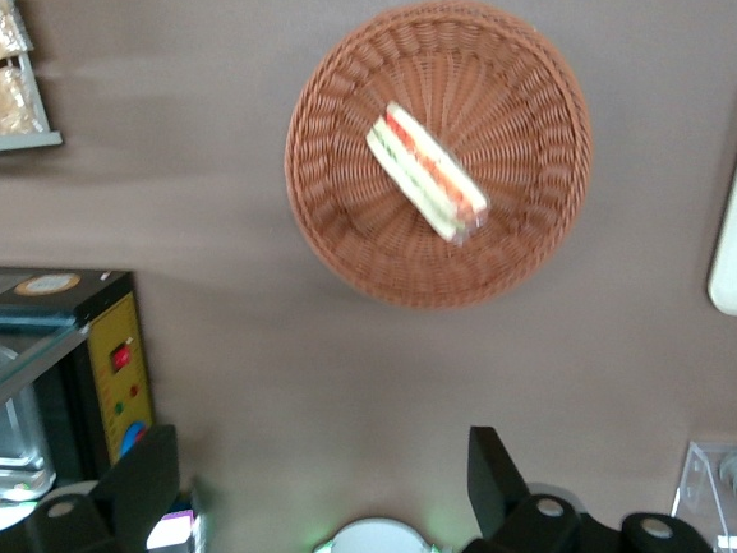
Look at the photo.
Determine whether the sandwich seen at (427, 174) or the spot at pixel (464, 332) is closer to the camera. The sandwich seen at (427, 174).
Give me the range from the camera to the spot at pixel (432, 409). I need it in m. ~0.633 metres.
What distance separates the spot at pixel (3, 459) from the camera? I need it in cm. ~55.6 centimetres.
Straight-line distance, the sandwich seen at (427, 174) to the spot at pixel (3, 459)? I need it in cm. ~56.6 centimetres.
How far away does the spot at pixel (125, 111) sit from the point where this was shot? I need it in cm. ~52.6 centimetres.
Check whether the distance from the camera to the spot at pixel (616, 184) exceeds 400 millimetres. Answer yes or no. Yes.
